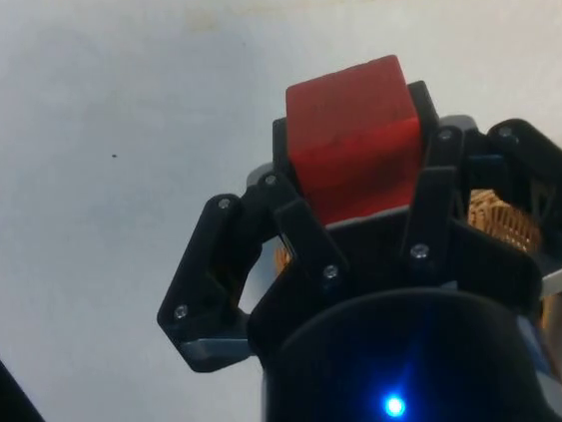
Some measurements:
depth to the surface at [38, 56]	38.1 centimetres.
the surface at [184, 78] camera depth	39.6 centimetres.
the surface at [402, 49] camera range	39.3 centimetres.
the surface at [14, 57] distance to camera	38.1 centimetres.
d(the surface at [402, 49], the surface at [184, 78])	14.3 centimetres.
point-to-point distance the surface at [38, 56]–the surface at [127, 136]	7.4 centimetres.
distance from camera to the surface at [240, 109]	41.2 centimetres.
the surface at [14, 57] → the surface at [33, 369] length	31.2 centimetres.
